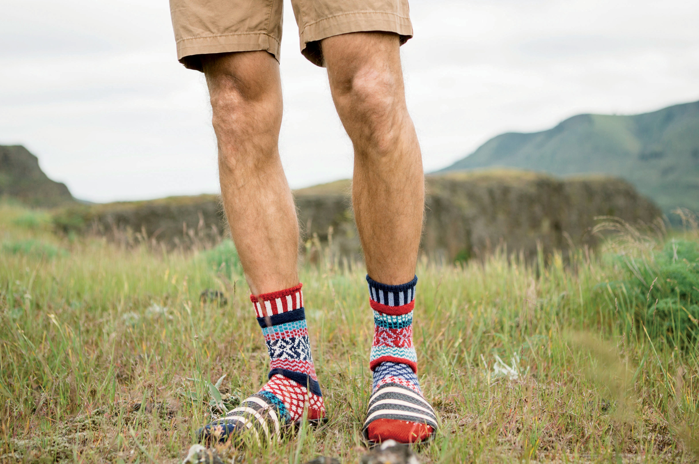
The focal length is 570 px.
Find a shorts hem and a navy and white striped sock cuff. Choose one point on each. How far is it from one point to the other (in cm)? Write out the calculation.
Shorts hem: at (351, 26), depth ≈ 105.6 cm
Navy and white striped sock cuff: at (391, 292), depth ≈ 115.3 cm
Offset across the image ≈ 50.8 cm
Depth offset = 115.3 - 105.6 = 9.7 cm
Distance = √(offset across the image² + depth offset²) = √(50.8² + 9.7²) = 51.7 cm
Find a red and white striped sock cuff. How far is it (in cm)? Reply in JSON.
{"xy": [278, 301], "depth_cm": 118.9}
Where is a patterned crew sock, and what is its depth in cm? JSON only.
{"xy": [395, 369], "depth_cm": 116.8}
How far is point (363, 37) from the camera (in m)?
1.07
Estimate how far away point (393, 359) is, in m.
1.18
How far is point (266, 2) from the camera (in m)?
1.17
